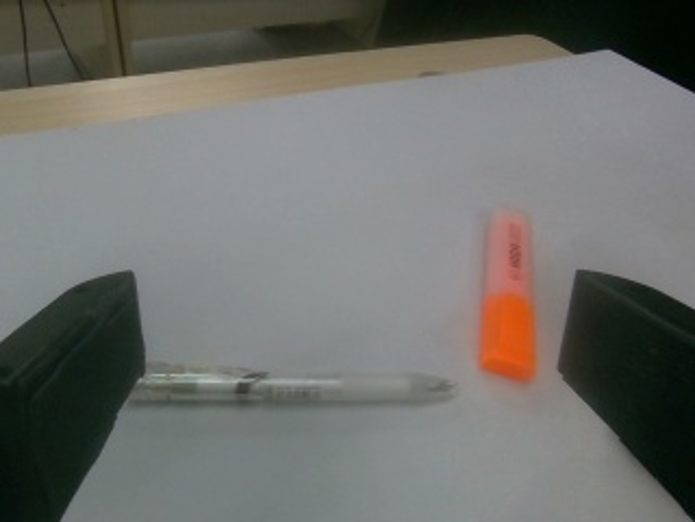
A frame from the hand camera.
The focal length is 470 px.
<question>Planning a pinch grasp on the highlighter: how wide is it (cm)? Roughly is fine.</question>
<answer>Around 2 centimetres, I'd say.</answer>
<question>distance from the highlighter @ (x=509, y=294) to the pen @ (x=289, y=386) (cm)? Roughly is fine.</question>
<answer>About 12 centimetres.</answer>
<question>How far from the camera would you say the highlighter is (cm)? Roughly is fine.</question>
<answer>The depth is 24 centimetres.</answer>
